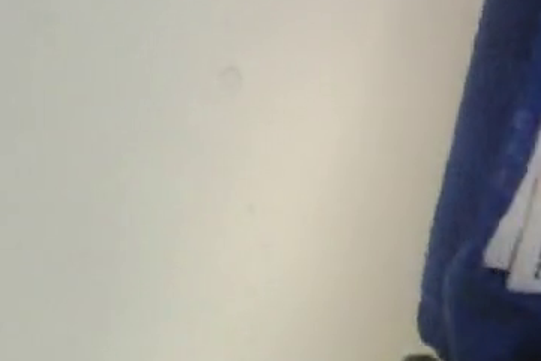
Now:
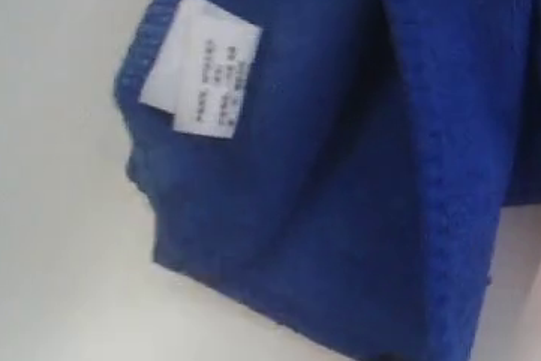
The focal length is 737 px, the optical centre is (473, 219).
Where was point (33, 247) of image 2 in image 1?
out of view
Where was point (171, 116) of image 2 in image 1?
[506, 274]
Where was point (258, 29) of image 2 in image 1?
out of view
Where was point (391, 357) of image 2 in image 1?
on the gripper
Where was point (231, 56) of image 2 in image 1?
out of view
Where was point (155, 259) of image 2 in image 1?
out of view
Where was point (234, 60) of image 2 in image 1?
out of view
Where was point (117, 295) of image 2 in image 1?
out of view
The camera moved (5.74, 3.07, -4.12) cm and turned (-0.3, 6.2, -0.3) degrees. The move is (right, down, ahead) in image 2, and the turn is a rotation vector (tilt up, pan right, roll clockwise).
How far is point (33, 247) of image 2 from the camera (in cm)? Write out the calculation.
In image 1: out of view, so can't triangulate
Depth ≈ 19.1 cm
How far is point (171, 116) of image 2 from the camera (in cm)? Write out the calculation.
In image 1: (506, 274)
Lens distortion: small
Without the rotation = (506, 274) rotated by (0.3, -6.2, 0.3) degrees = (426, 270)
Parallax in x = 426 - 171 = 255 px
Pixels from centre = 426 - 473 = -47 px
Depth = (focal length · move right - pixels from centre · move ahead) / parallax = (737 · 5.74 - (-47) · (-4.12)) / 255 = (4230.38 - 193.64) / 255 = 4036.74 / 255 = 15.8 cm
